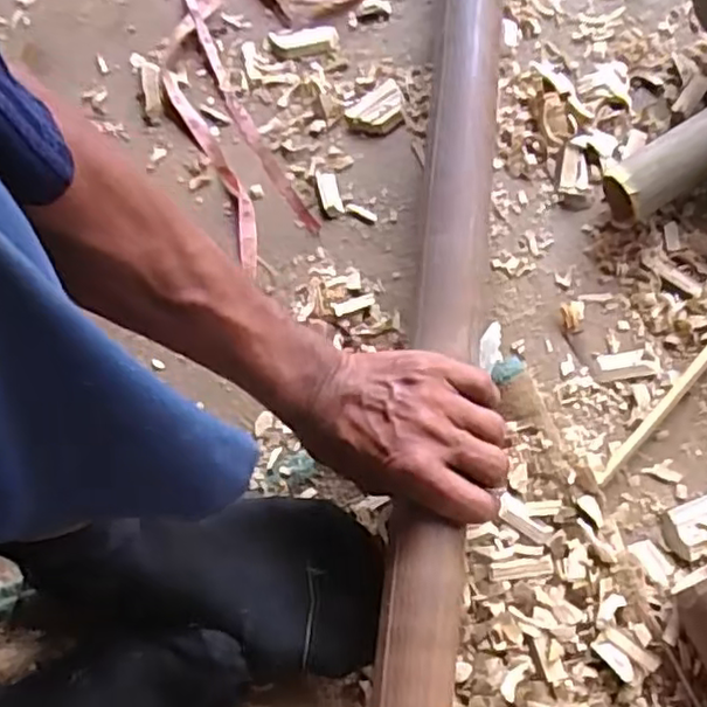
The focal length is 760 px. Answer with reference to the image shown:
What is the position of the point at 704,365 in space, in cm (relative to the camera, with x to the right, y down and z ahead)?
(25.8, 1.0, 52.9)

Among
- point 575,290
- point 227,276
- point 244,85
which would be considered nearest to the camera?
point 227,276

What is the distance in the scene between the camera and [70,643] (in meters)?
0.52

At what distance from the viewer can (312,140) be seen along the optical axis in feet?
2.07

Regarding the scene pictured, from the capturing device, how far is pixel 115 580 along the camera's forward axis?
17.00 inches

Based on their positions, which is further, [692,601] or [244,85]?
[244,85]

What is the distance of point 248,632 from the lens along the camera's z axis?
47.1cm

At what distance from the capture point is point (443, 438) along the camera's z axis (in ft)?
1.45

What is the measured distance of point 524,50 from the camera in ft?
2.08

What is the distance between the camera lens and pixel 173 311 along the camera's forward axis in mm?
413

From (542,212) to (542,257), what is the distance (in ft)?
0.13

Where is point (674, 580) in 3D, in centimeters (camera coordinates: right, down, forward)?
(22.3, 15.7, 49.0)

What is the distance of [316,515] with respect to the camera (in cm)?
52.3

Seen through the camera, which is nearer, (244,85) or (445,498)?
(445,498)

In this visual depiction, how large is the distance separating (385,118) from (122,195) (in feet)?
0.99

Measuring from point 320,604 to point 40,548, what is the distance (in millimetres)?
182

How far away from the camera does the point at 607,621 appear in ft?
1.56

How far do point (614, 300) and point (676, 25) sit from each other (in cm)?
25.2

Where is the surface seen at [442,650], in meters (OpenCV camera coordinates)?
(0.053, 0.174, 0.425)

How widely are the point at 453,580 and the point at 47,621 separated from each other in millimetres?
286

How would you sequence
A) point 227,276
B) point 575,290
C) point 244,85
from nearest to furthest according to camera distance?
point 227,276, point 575,290, point 244,85

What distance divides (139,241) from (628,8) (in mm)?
474
